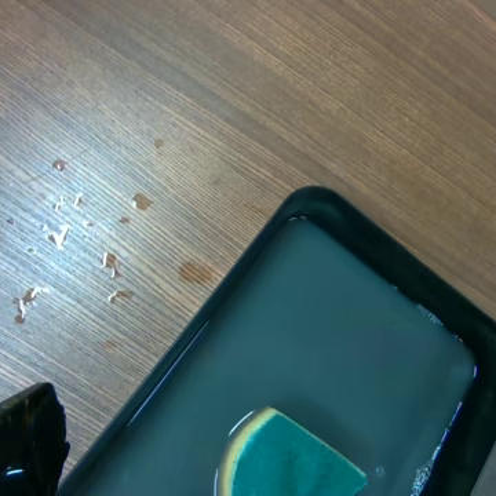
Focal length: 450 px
Question: Aligning with the green sponge located at 279,462. Lateral correction? Vertical correction?
[a] left: 0.4 centimetres and up: 13.3 centimetres [b] left: 0.4 centimetres and down: 13.3 centimetres
Answer: [b] left: 0.4 centimetres and down: 13.3 centimetres

Question: Tell me the along-axis distance from the gripper's tips to the green sponge located at 279,462.
[a] 6.3 centimetres [b] 3.0 centimetres [c] 9.1 centimetres [d] 4.3 centimetres
Answer: [c] 9.1 centimetres

